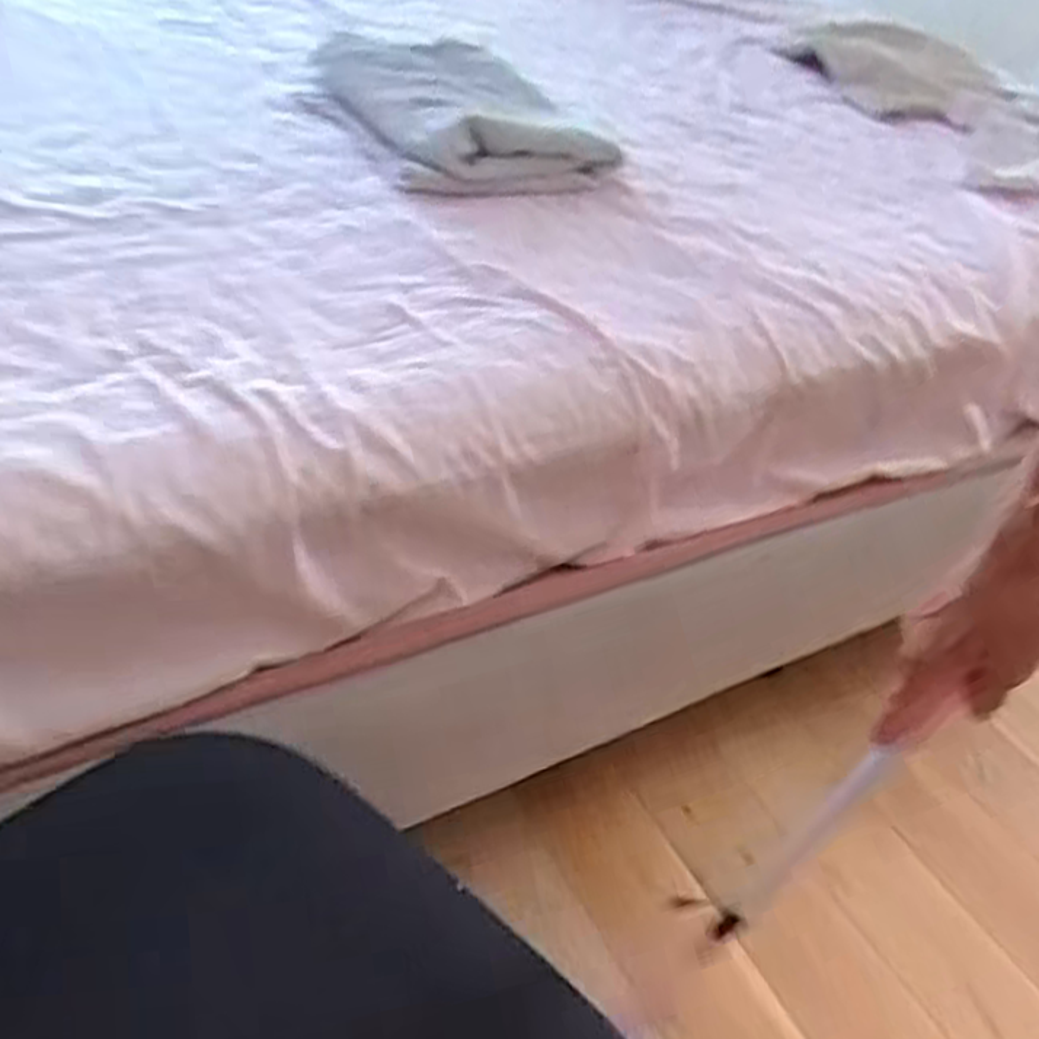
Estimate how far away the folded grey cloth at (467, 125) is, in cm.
115.5
